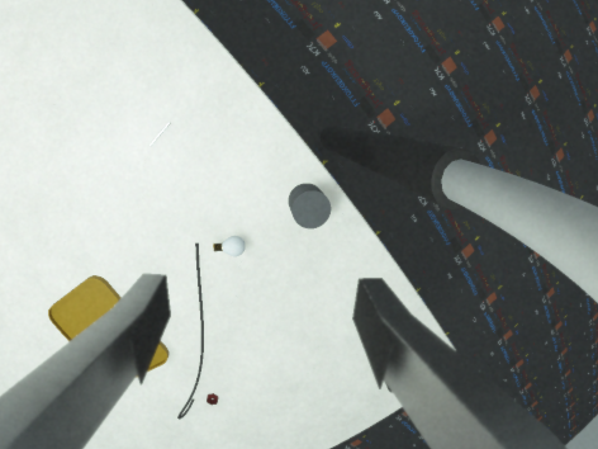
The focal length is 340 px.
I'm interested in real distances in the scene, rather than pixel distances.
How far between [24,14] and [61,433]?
0.540m

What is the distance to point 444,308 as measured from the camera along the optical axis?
1.517 meters

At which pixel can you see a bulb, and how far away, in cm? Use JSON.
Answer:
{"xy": [231, 246], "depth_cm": 42.7}

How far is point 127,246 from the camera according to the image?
43.5 centimetres

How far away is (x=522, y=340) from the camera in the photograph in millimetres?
1712

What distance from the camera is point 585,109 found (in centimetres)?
131.7

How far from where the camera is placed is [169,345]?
49.3 cm

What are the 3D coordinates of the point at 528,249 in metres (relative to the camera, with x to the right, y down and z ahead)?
(1.182, 0.145, 1.499)

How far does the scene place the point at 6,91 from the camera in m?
0.338

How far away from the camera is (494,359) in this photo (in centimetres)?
171.5

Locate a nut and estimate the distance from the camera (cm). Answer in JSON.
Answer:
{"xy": [212, 398], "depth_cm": 52.6}

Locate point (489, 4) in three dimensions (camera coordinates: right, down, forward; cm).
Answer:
(84.6, -90.6, 110.4)

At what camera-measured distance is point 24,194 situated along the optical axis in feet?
1.277

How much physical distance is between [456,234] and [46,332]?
146.6 cm

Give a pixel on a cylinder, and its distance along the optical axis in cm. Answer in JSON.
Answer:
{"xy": [309, 206], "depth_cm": 40.4}
